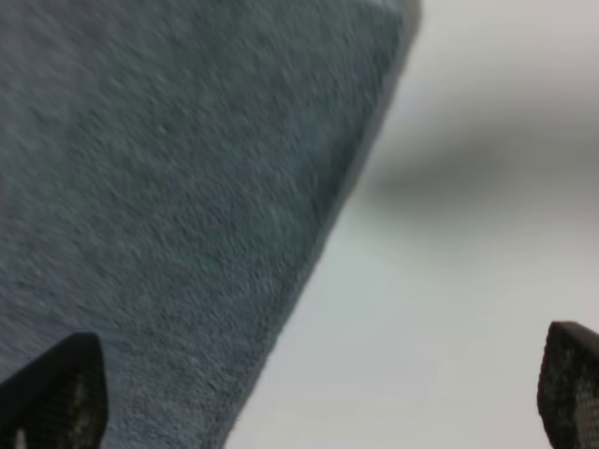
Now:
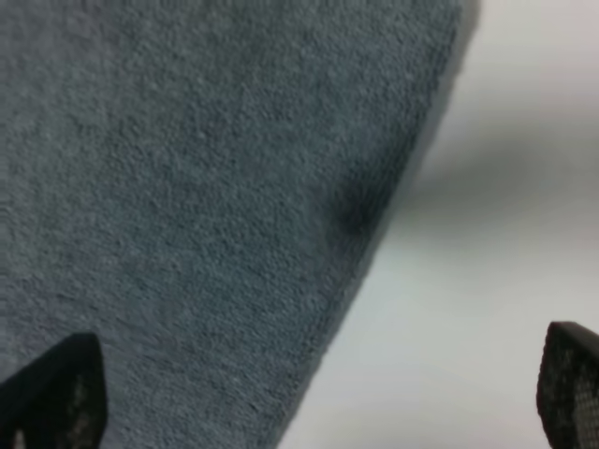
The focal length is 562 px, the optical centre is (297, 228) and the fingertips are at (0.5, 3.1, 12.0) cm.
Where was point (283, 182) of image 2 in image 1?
[239, 173]
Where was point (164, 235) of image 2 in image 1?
[123, 223]
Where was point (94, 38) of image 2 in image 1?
[58, 39]
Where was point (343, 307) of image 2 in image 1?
[297, 289]
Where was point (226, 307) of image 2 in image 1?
[185, 291]
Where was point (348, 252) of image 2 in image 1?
[301, 237]
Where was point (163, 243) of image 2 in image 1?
[122, 231]
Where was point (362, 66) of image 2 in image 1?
[313, 66]
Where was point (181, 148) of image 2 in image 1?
[140, 140]
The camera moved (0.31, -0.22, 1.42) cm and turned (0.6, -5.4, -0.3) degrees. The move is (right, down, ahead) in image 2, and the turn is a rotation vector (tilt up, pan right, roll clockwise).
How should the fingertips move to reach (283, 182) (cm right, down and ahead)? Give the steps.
Same point in image 1: (239, 173)
Lens distortion: small
With the camera's turn undone = (239, 173) rotated by (-0.6, 5.4, 0.3) degrees = (292, 179)
Disparity in x = 292 - 283 = 9 px, too small to triangulate
Depth by eye ~ 18.0 cm
Right of the camera = (x - centre x) * depth / focal length = (283 - 297) * 18.0 / 562 = -0.4 cm
Down from the camera = (y - centre y) * depth / focal length = (182 - 228) * 18.0 / 562 = -1.5 cm
From the fingertips = (right, down, depth) - fingertips = (-0.4, -1.5, 18.0) - (0.5, 3.1, 12.0) = (-0.9, -4.6, 6.0) cm
Would the fingertips close on that exact spot? no
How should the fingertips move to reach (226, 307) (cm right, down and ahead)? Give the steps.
Same point in image 1: (185, 291)
Lens distortion: small
With the camera's turn undone = (185, 291) rotated by (-0.6, 5.4, 0.3) degrees = (239, 296)
Disparity in x = 239 - 226 = 13 px
Pixels from centre = 239 - 297 = -58 px
Depth = (focal length * move right - pixels from centre * move ahead) / disparity = (562 * 0.31 - (-58) * 1.42) / 13 = (174.22 - (-82.36)) / 13 = 256.58 / 13 = 19.7 cm
Right of the camera = (x - centre x) * depth / focal length = (226 - 297) * 19.7 / 562 = -2.5 cm
Down from the camera = (y - centre y) * depth / focal length = (307 - 228) * 19.7 / 562 = 2.8 cm
From the fingertips = (right, down, depth) - fingertips = (-2.5, 2.8, 19.7) - (0.5, 3.1, 12.0) = (-3.0, -0.3, 7.7) cm
Would the fingertips close on that exact spot? no
